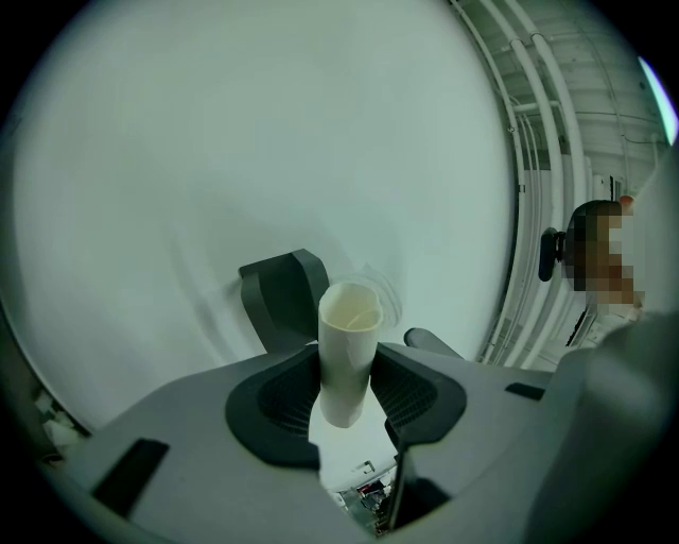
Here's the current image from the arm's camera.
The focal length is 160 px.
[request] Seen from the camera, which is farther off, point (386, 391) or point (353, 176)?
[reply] Point (353, 176)
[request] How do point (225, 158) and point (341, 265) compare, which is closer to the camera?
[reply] Point (225, 158)
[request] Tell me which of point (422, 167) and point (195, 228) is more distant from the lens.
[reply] Point (422, 167)
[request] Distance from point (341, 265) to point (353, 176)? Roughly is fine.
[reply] 142 millimeters
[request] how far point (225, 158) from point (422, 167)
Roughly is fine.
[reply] 352 millimeters
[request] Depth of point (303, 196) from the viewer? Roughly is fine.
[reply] 206 millimeters
